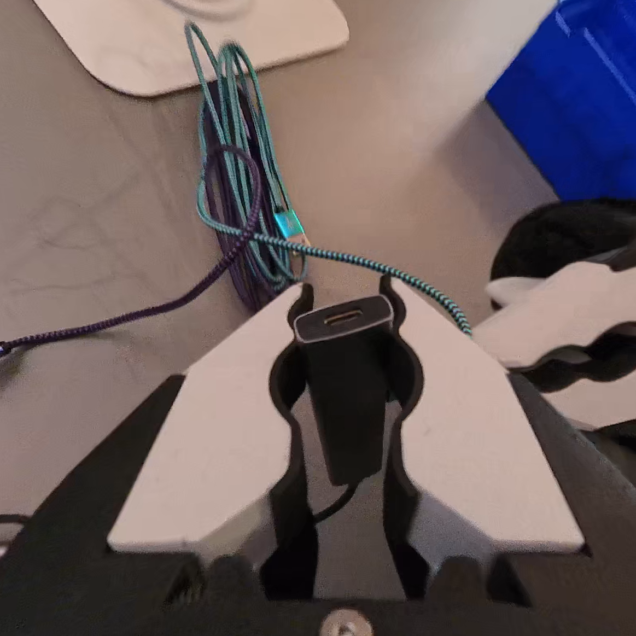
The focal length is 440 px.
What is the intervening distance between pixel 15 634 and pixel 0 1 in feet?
1.111

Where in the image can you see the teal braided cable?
(363, 258)

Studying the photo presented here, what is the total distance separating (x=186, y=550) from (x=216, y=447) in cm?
1.8

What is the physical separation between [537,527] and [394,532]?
20.9cm

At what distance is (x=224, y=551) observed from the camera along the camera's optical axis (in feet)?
0.210

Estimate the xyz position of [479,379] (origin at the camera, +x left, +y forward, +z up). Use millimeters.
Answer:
(-35, 90, -13)

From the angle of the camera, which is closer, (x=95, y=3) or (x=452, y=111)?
(x=95, y=3)

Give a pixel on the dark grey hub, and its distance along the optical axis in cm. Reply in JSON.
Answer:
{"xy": [343, 321], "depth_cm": 11.5}

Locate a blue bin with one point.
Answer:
[630,91]

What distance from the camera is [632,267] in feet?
0.451

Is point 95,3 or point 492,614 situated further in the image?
point 95,3

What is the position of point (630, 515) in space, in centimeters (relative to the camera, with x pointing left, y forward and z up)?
(-4.7, 6.2, -3.0)

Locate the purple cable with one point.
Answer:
[97, 327]

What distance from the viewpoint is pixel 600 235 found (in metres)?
0.167

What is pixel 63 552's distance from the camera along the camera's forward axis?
0.063 m

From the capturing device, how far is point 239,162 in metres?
0.281

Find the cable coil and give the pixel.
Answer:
(244, 170)

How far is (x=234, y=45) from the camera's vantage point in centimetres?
31.1

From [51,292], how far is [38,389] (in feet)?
0.158

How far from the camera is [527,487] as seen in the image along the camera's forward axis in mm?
67

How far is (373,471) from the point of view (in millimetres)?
155
